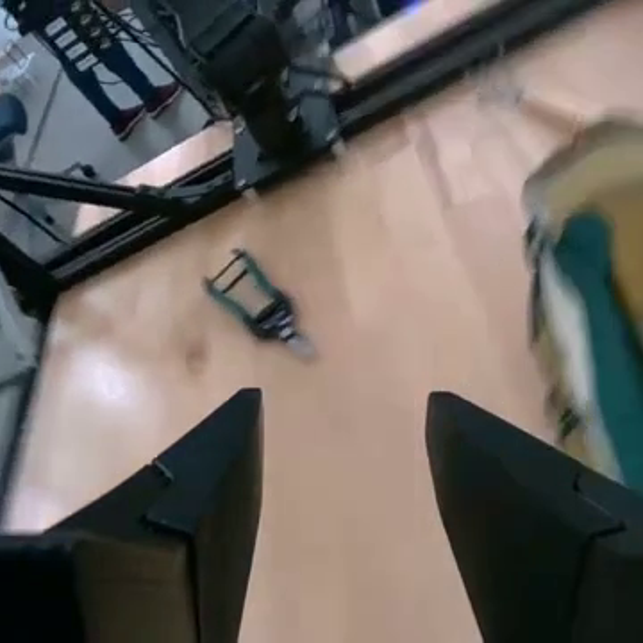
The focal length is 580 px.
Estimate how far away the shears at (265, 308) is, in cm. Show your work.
Physical size ≈ 4.6 cm
Edges: (247, 327), (283, 291)
Apparent size = sqrt((283 - 247)^2 + (327 - 291)^2) = 51 px
Depth = focal length * physical size / apparent size = 580 * 4.6 / 51 = 52.3 cm
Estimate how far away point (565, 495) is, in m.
0.066
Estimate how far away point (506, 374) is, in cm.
37.5
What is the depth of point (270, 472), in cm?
42.4
